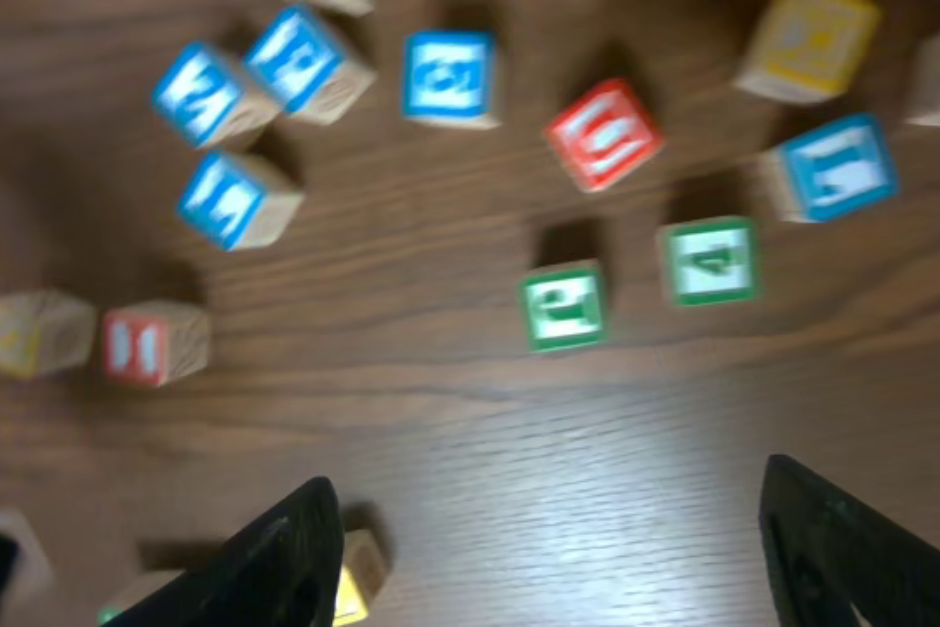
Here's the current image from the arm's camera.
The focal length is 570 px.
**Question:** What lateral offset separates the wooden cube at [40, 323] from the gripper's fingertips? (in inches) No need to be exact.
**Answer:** I'd say 9 in left.

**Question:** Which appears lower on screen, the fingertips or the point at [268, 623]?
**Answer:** The point at [268, 623] is lower in the frame.

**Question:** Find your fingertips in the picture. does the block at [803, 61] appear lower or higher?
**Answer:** The block at [803, 61] is higher in the picture.

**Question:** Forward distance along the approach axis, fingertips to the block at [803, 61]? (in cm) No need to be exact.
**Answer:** Something like 14 cm.

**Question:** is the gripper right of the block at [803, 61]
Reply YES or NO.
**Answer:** NO

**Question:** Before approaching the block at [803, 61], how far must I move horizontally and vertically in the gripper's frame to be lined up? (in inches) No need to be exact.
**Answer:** The gripper should go 4 in right and 3 in up.

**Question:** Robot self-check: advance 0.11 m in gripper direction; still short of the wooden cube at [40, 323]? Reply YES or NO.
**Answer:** YES

